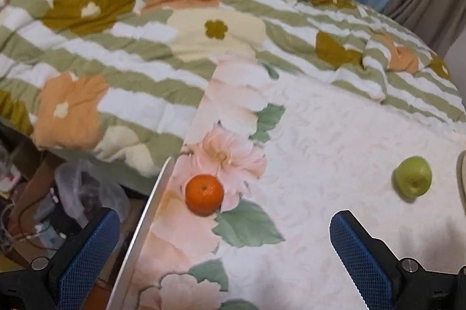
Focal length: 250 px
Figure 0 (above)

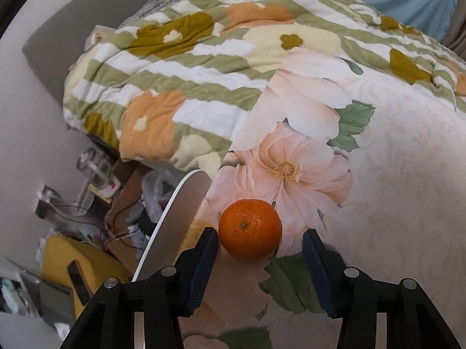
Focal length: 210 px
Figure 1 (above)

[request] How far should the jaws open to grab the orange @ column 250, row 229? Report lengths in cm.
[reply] Around 3.5 cm
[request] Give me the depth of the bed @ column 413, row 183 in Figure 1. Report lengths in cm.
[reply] Around 13.4 cm
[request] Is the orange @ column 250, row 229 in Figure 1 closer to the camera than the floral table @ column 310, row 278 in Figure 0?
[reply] Yes
